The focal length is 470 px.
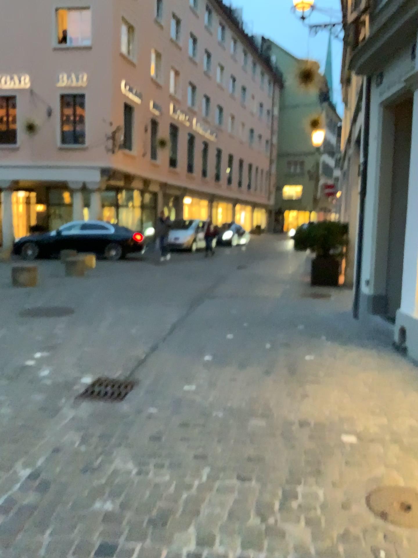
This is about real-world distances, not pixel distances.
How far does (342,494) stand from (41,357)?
10.4ft

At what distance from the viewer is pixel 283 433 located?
293 cm

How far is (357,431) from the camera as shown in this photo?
9.70 ft

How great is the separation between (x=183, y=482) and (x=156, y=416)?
0.88 m

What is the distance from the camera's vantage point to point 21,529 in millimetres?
1992

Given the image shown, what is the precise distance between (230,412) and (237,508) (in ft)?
3.79

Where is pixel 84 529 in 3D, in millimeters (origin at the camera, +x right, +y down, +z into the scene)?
(-519, 1080, 1972)

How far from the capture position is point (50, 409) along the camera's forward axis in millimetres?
3291

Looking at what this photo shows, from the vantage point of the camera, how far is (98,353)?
472 centimetres

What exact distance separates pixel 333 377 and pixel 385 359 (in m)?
0.82

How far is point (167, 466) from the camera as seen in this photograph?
2.54 metres

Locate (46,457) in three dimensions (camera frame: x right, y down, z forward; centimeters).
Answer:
(-91, 103, 262)

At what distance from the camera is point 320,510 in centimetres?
212

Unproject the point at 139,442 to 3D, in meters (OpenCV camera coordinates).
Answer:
(-0.42, 1.02, 2.83)

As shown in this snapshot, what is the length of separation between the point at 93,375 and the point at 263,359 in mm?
1609

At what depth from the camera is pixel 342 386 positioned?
380 centimetres

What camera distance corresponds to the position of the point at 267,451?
8.87ft
